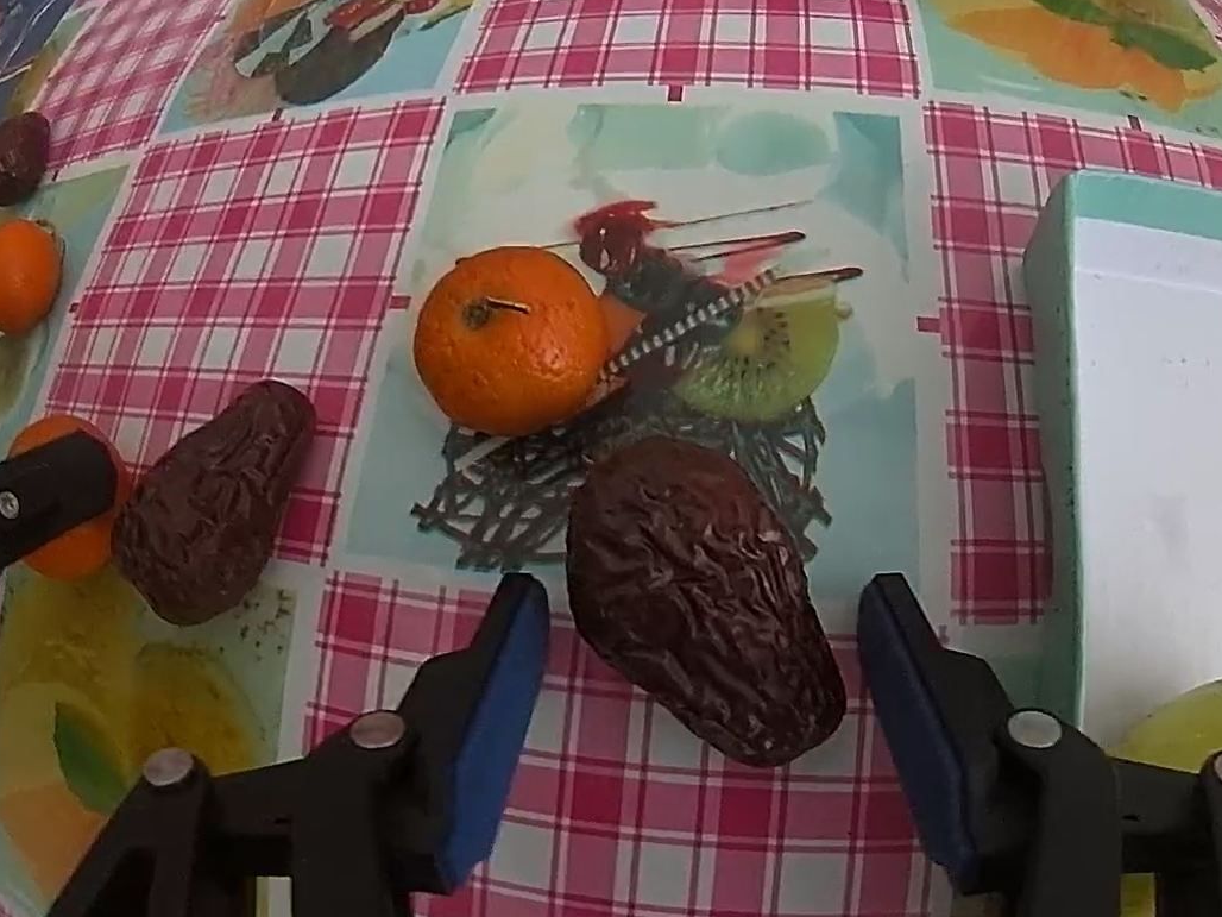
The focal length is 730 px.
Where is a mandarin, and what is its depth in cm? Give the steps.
Location: (511, 337)
Endpoints: (449, 419), (575, 268)
Size in pixels = √((575 - 449)² + (419 - 268)²) = 197 px
Actual size ≈ 3.5 cm
Distance = focal length × actual size / size in pixels = 730 × 3.5 / 197 = 13.0 cm
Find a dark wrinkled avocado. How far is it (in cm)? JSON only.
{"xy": [701, 598], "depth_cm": 9.9}
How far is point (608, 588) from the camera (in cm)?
10.1
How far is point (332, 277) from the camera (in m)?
0.159
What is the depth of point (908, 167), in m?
0.159
